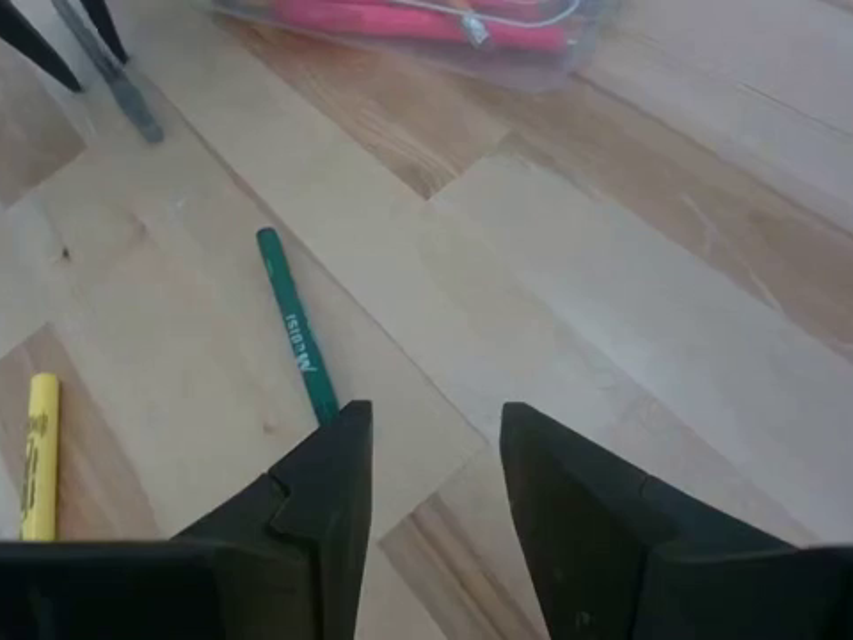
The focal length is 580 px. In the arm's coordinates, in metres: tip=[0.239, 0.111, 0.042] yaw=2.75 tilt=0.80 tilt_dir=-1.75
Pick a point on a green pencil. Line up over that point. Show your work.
Green pencil: at (297, 329)
Going straight down, the gripper lands at: (471, 478)
Error right in the image: about -0.056 m
Error up in the image: about 0.052 m
Image right, in the arm's axes = (cos(yaw), sin(yaw)) = (cos(2.75), sin(2.75)) = (-0.924, 0.382)
Image up, in the arm's axes = (-sin(yaw), cos(yaw)) = (-0.382, -0.924)
Move = error right * image right + error up * image up = -0.056 * (-0.924, 0.382) + 0.052 * (-0.382, -0.924) = (0.032, -0.069) m
Goal = tip + move = (0.239, 0.111) + (0.032, -0.069) = (0.271, 0.042) m
Distance to move = sqrt(0.032^2 + (-0.069)^2) = 0.076 m
Already lined up (within 0.02 m)? 0.076 >= 0.02, so no
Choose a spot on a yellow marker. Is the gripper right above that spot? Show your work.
Yellow marker: at (39, 452)
Going straight down, the gripper lands at: (471, 478)
Error right in the image: about -0.146 m
Error up in the image: about 0.012 m
Image right, in the arm's axes = (cos(yaw), sin(yaw)) = (cos(2.75), sin(2.75)) = (-0.924, 0.382)
Image up, in the arm's axes = (-sin(yaw), cos(yaw)) = (-0.382, -0.924)
Move = error right * image right + error up * image up = -0.146 * (-0.924, 0.382) + 0.012 * (-0.382, -0.924) = (0.130, -0.067) m
Goal = tip + move = (0.239, 0.111) + (0.130, -0.067) = (0.369, 0.044) m
Distance to move = sqrt(0.130^2 + (-0.067)^2) = 0.146 m
Lined up (within 0.02 m)? 0.146 >= 0.02, so no
